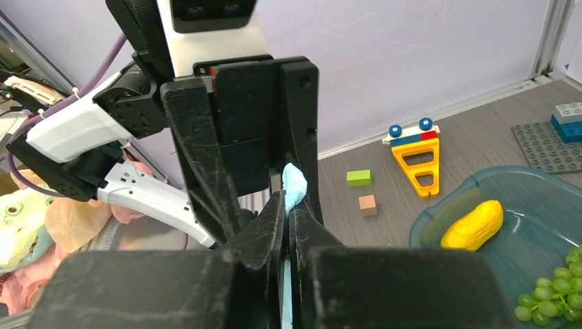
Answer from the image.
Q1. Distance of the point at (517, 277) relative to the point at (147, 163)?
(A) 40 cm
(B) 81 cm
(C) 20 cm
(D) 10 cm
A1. B

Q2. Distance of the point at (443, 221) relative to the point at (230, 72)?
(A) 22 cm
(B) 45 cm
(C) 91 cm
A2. B

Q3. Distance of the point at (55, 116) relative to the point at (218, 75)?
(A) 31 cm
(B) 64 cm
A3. A

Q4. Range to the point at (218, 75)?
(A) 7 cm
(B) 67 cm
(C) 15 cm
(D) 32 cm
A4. C

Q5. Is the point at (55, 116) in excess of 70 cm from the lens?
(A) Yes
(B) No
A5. B

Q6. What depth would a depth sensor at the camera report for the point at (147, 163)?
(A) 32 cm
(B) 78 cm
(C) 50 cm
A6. B

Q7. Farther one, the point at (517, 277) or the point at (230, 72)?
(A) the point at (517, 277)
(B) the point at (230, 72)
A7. A

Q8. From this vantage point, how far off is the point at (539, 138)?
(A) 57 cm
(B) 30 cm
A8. A

